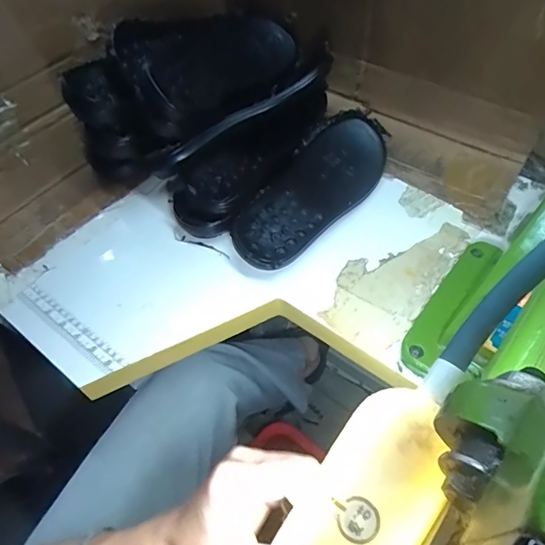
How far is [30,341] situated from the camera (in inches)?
19.31

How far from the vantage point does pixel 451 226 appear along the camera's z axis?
21.14 inches

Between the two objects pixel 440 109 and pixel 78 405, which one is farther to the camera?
pixel 78 405

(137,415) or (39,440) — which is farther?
(39,440)

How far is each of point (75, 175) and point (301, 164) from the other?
32.6 cm

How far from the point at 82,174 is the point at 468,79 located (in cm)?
54.1

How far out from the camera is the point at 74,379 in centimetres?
44.9

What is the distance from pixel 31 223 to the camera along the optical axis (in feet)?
1.924

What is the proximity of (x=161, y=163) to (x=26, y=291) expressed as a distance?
22.3 centimetres

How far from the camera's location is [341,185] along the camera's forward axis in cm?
58.0

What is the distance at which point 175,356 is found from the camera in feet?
1.580

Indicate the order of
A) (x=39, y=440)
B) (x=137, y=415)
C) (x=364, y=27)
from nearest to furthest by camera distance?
(x=137, y=415) < (x=364, y=27) < (x=39, y=440)

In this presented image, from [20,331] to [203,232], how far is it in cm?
23.6

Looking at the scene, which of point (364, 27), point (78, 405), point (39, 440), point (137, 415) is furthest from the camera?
point (78, 405)

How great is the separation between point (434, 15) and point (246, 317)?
0.426 meters

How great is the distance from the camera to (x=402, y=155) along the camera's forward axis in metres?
0.615

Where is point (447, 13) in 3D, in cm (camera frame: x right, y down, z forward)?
(20.7, -30.7, 52.3)

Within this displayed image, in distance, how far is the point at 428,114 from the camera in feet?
2.079

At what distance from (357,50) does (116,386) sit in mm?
548

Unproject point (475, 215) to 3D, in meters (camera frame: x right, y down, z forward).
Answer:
(0.251, -0.071, 0.546)

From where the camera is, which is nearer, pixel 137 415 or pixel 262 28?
pixel 137 415

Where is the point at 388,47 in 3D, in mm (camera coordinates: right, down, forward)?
(158, -307, 602)

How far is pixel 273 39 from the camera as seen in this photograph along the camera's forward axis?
0.608 meters
